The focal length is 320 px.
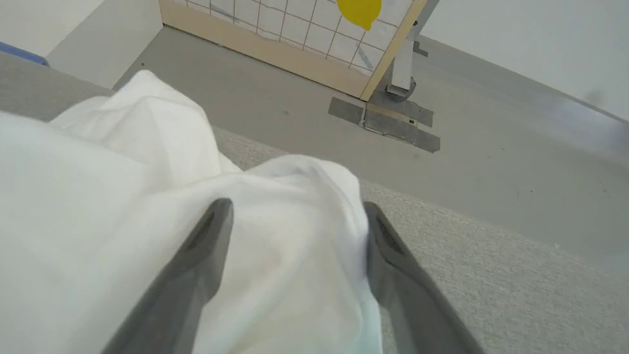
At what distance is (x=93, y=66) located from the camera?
493 millimetres

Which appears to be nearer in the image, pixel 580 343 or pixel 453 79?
pixel 580 343

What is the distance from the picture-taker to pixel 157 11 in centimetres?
63.3

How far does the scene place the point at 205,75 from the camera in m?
0.647

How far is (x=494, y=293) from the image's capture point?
0.179 meters

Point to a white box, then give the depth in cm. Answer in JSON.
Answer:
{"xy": [44, 0], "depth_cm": 44.5}

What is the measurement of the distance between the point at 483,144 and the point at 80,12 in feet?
2.755

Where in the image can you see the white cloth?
[31, 239]

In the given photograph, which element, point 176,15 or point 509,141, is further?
point 509,141

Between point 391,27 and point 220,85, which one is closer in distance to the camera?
point 391,27

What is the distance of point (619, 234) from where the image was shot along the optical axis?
734 mm

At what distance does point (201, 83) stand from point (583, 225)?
86.7 cm

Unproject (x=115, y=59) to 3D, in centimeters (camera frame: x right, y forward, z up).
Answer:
(-36.7, 54.7, 21.8)

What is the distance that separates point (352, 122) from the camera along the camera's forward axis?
0.698 metres

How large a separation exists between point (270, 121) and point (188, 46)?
0.844ft

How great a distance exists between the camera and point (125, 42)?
1.840ft

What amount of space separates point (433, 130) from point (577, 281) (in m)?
0.593

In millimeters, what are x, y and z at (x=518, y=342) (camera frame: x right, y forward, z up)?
(105, 169, -85)

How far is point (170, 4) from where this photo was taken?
634mm
